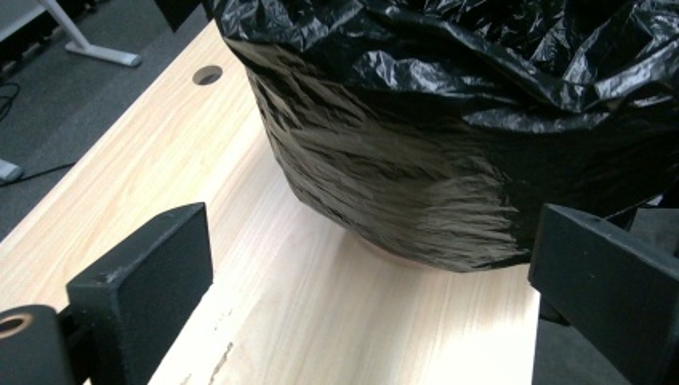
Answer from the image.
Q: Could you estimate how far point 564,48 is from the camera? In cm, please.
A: 24.0 cm.
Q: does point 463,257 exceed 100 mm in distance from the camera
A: Yes.
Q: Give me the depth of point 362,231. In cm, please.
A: 23.8 cm.
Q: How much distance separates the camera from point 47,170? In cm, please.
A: 144.3 cm.
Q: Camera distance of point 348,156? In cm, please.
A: 16.2 cm.
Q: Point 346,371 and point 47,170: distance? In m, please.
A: 1.689 m.
